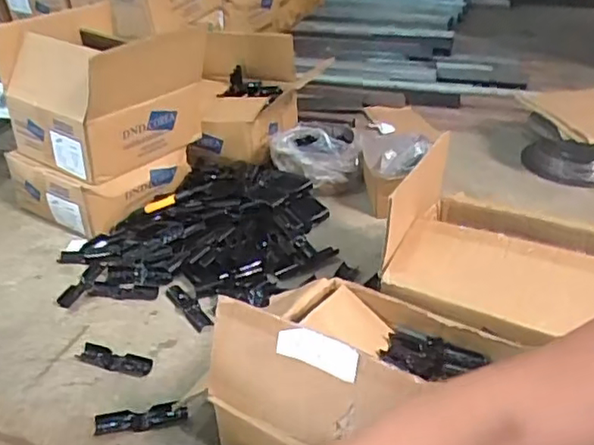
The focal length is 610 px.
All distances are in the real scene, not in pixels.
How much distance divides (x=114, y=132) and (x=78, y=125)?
0.069 meters

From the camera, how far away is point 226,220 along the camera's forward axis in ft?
3.861

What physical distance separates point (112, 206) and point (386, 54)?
1198 millimetres

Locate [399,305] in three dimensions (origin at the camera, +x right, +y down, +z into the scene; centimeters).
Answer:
(14.6, 11.8, 87.2)

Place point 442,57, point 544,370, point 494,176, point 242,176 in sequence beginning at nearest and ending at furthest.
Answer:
point 544,370 < point 242,176 < point 494,176 < point 442,57

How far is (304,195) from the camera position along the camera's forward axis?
1.316 m

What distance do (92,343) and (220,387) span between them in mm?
374

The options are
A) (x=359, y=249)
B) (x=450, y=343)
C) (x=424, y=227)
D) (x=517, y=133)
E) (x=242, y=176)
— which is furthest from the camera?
(x=517, y=133)

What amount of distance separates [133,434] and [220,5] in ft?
4.276

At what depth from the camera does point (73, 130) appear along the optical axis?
1.148 meters

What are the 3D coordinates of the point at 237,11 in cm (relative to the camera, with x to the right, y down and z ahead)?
(-18.5, -65.5, 188.8)

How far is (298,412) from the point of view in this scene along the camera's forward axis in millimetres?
646

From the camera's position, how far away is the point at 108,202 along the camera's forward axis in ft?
4.044

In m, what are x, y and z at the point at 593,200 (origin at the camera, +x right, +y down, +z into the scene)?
(0.665, -0.050, 1.387)

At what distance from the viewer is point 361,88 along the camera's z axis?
1.877 metres

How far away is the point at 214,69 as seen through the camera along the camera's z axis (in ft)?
5.265

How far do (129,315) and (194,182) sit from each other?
1.495ft

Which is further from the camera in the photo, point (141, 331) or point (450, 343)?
point (141, 331)

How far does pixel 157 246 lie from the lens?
116.7 cm

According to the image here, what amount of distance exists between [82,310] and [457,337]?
2.106ft

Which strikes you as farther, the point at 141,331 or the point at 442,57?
the point at 442,57

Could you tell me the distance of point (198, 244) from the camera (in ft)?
3.693

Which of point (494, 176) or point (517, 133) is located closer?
point (494, 176)
